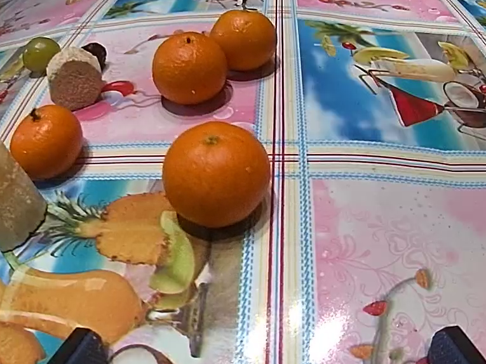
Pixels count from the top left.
From this photo, how wide is the orange at (216, 175)? Use metres. Leave out the unit.
0.036

What distance separates the orange at (216, 175) from the camera? Use metres. Leave out the unit.
0.118

